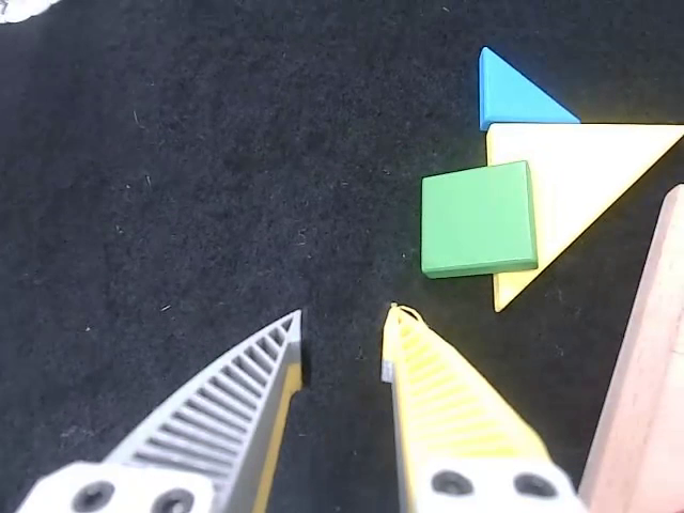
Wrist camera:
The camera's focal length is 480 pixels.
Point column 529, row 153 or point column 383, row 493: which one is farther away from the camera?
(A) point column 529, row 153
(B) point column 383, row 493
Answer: (A) point column 529, row 153
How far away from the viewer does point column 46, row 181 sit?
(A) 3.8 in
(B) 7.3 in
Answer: (B) 7.3 in
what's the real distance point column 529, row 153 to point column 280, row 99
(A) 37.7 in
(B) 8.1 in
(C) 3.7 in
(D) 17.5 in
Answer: (C) 3.7 in
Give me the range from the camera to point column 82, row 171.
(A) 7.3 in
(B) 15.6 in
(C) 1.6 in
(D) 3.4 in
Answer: (A) 7.3 in
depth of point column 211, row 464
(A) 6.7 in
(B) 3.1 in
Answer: (B) 3.1 in
